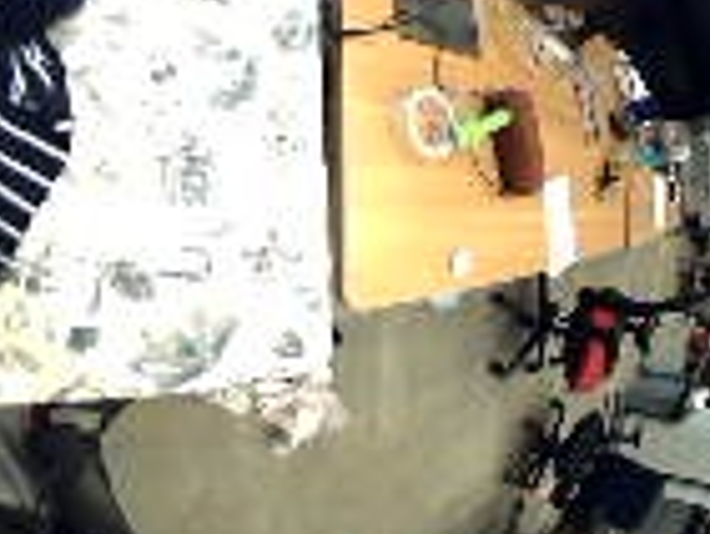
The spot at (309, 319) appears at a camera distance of 462mm.
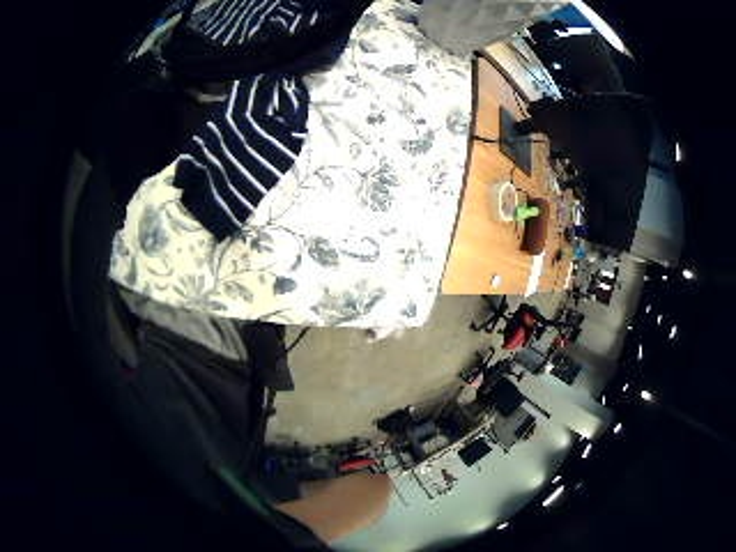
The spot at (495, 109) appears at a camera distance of 341mm.
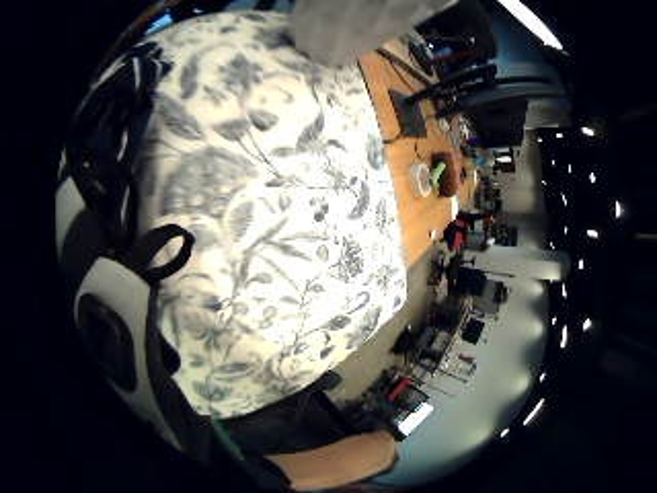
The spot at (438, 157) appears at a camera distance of 586mm.
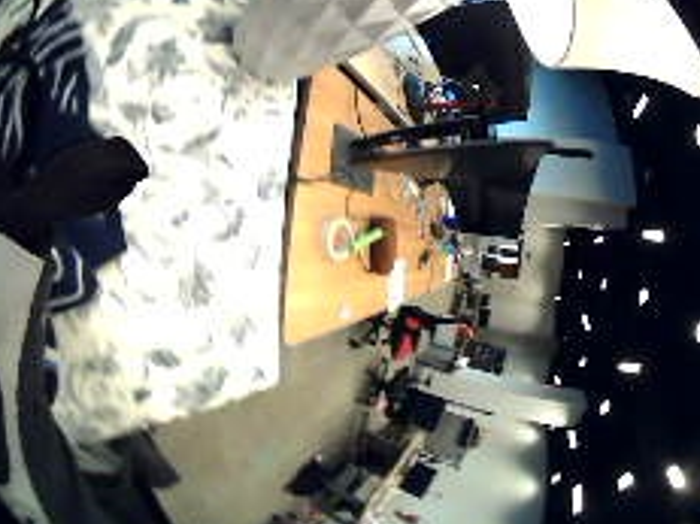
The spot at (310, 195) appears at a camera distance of 525mm.
